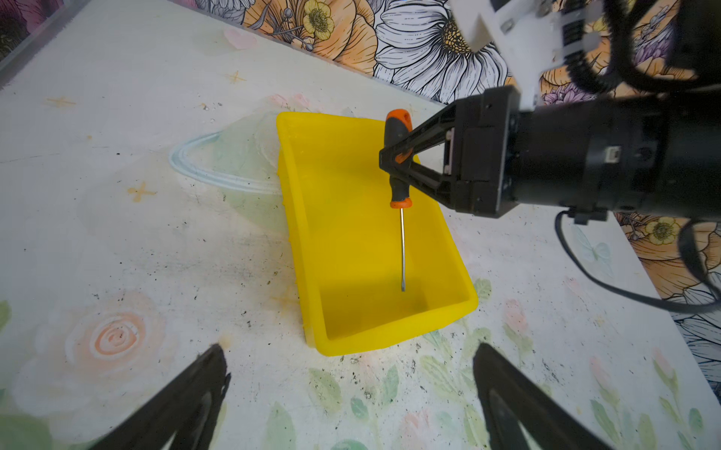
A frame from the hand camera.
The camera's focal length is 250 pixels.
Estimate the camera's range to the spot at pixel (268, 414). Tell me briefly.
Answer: Looks like 0.222 meters.
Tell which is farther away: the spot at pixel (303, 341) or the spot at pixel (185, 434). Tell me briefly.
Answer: The spot at pixel (303, 341) lies farther out.
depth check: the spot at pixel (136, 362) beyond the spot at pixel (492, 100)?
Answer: Yep.
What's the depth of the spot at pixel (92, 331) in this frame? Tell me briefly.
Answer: It's roughly 0.206 meters from the lens.
